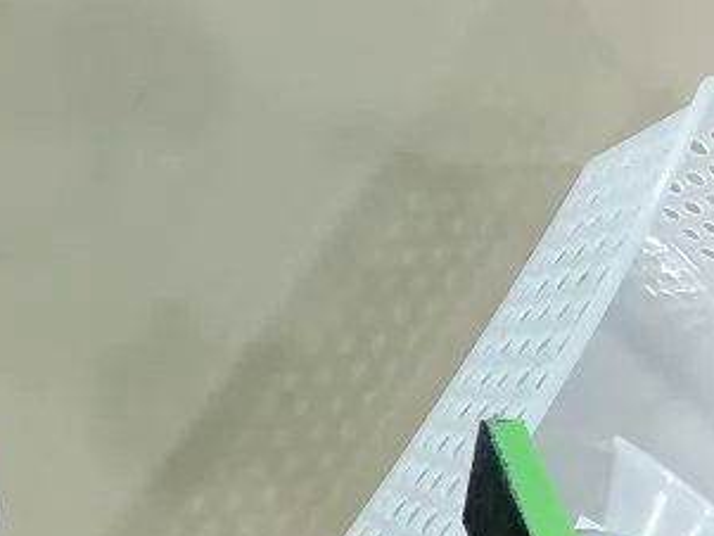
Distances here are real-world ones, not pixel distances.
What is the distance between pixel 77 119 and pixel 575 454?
0.209m

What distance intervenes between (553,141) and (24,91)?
0.186 meters

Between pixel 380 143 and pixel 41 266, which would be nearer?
pixel 41 266

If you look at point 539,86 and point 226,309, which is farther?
point 539,86

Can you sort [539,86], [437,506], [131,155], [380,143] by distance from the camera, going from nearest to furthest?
[437,506], [131,155], [380,143], [539,86]

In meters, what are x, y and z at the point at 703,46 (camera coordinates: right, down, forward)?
(0.152, -0.091, 0.342)

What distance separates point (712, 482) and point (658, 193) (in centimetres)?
15.2

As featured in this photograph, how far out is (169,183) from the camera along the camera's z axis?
25.9 cm

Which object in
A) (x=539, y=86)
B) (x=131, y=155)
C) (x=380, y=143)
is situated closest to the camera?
(x=131, y=155)

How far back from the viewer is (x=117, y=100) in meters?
0.255

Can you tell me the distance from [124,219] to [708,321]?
231 mm

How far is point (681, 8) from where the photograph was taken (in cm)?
34.0

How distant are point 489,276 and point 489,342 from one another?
0.026 metres

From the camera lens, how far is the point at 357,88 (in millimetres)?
283

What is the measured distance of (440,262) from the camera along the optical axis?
0.290 m

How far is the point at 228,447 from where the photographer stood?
26.1cm

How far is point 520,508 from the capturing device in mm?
122

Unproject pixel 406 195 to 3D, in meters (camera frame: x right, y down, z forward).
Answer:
(0.017, -0.024, 0.287)

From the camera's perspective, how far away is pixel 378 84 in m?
0.286

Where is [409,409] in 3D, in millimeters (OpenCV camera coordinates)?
(18, 47, 283)

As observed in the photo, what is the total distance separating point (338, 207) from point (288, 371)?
0.055 meters

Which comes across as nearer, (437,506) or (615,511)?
(437,506)

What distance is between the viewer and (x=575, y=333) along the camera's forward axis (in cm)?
23.1
